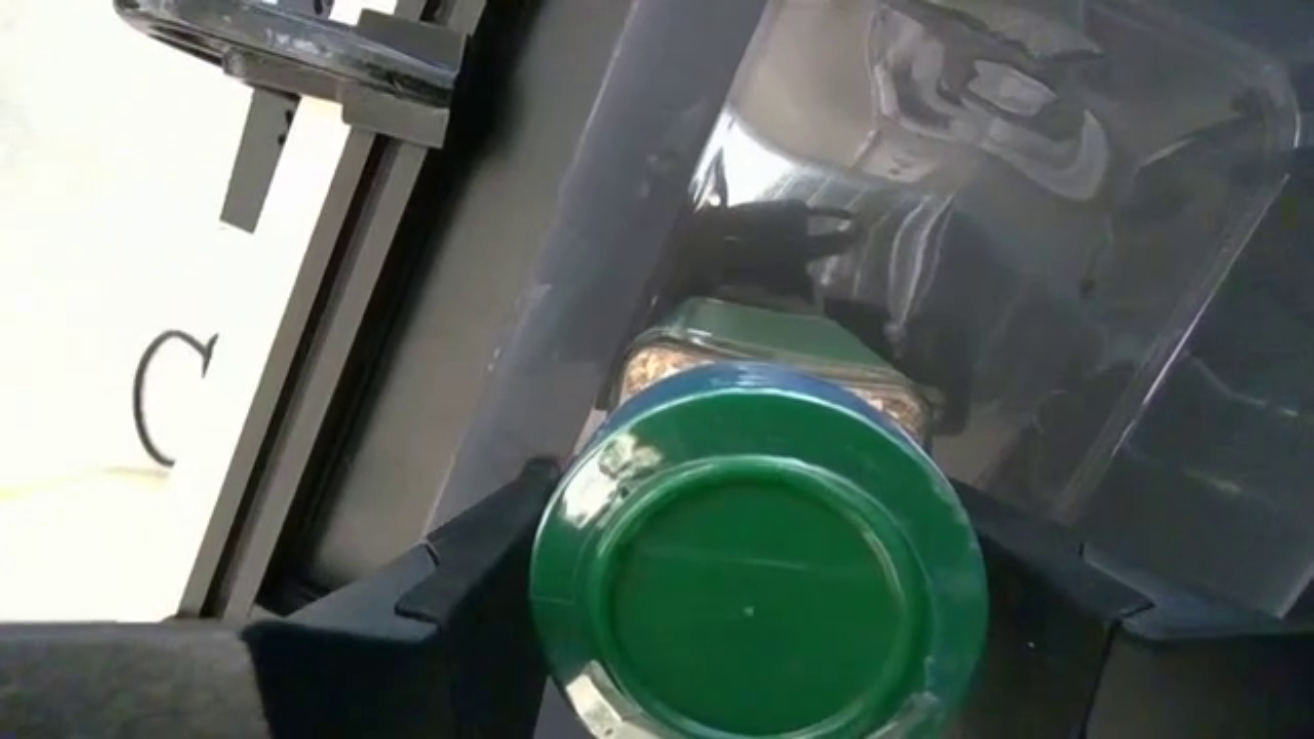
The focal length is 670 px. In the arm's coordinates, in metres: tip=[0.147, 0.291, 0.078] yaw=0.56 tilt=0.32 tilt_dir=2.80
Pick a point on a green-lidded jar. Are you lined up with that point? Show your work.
Green-lidded jar: pixel (760, 573)
Spot straight below the gripper: (724, 491)
Error right in the picture ≈ 0.008 m
Error up in the picture ≈ 0.003 m
Picture right, in the arm's axes = (cos(yaw), sin(yaw)) = (cos(0.56), sin(0.56)) = (0.847, 0.531)
Picture up, in the arm's axes = (-sin(yaw), cos(yaw)) = (-0.531, 0.847)
Move = error right × picture right + error up × picture up = 0.008 × (0.847, 0.531) + 0.003 × (-0.531, 0.847) = (0.005, 0.007) m
Target = tip + move = (0.147, 0.291) + (0.005, 0.007) = (0.152, 0.298) m
Length of the move = √(0.005² + 0.007²) = 0.009 m
Lined up (within 0.02 m)? 0.009 < 0.02, so yes
